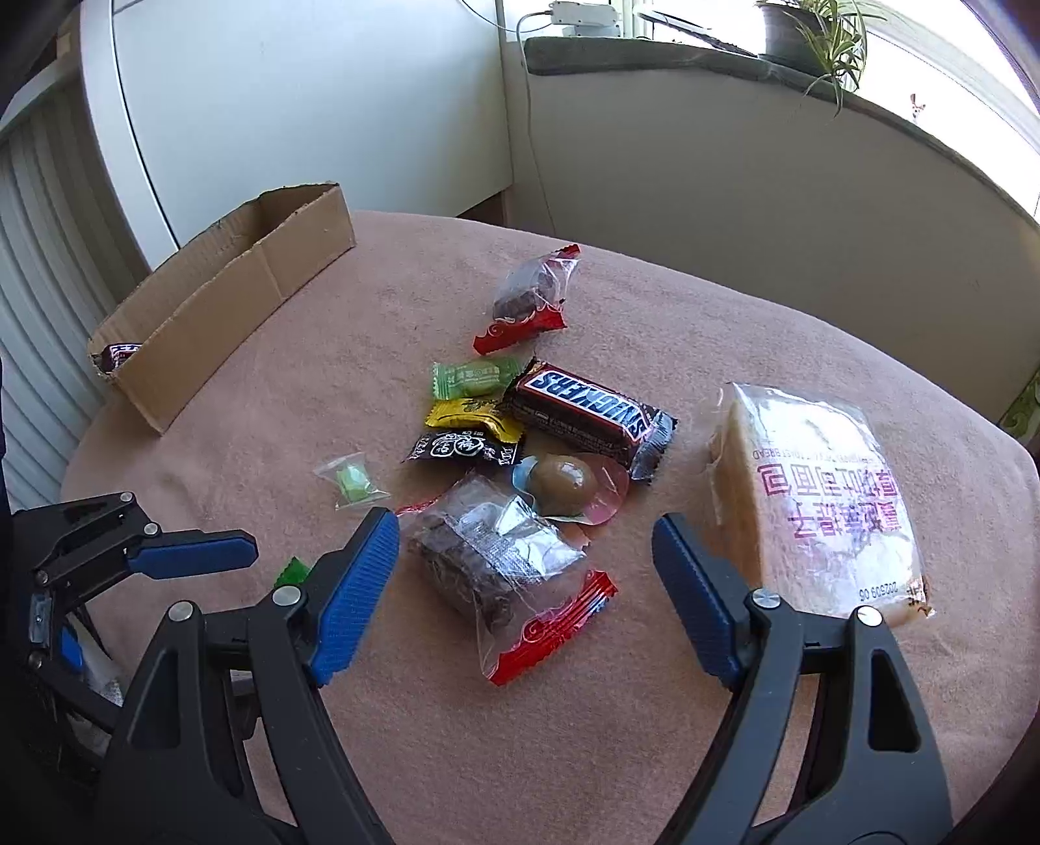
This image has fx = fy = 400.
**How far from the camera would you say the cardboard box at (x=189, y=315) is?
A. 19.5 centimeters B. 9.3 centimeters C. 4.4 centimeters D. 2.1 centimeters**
A

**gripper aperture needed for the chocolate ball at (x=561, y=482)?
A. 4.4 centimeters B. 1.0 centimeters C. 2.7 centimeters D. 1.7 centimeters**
C

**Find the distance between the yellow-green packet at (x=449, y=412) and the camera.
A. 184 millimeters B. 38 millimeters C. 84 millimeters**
A

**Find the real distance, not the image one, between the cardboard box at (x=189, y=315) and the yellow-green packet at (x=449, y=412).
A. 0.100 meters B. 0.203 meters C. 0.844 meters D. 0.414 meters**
B

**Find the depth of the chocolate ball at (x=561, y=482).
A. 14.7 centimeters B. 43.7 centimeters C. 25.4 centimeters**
A

